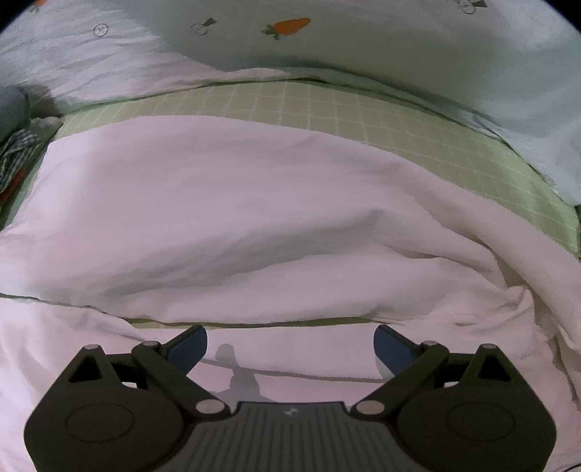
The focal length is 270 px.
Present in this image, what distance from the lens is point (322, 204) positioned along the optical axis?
0.758 ft

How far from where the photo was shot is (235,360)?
0.612 feet

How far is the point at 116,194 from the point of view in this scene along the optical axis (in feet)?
0.794

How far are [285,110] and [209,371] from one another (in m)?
0.330

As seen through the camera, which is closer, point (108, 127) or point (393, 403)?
point (393, 403)

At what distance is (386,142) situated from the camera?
1.051ft

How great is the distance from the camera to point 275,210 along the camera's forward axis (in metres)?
0.228

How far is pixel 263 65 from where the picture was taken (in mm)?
345

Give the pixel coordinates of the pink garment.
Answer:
(254, 203)

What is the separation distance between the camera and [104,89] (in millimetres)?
307

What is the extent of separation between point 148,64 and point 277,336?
0.467 m

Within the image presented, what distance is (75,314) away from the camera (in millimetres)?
186

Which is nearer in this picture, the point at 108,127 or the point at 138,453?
the point at 138,453

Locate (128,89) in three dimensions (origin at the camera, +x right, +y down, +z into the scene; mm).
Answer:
(-278, -301, 321)

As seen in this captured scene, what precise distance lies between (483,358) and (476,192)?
12.56 inches

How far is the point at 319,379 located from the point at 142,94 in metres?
0.478

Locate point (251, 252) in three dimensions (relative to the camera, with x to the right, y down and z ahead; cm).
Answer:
(-3.3, -1.2, 21.3)
